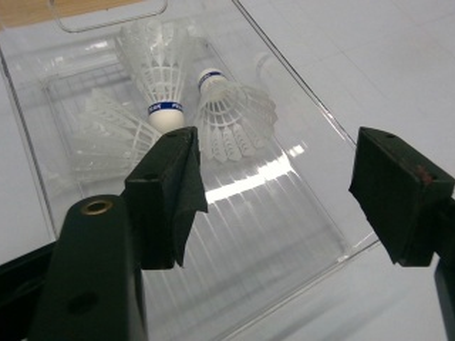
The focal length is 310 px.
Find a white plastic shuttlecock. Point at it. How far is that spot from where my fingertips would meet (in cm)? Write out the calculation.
Where the fingertips would meet: pixel (275, 157), depth ~ 10.8 cm
White plastic shuttlecock: pixel (235, 120), depth ~ 25.4 cm
Forward = object depth - fingertip depth = 25.4 - 10.8 = 14.6 cm
Right of the fingertips ~ -2.7 cm
Down from the fingertips ~ -3.7 cm
Straight-line distance = sqrt(forward**2 + right**2 + down**2) = sqrt(14.6**2 + (-2.7)**2 + (-3.7)**2) = 15.3 cm
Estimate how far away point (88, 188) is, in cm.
22.1
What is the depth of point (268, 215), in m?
0.23
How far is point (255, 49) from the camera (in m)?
0.32
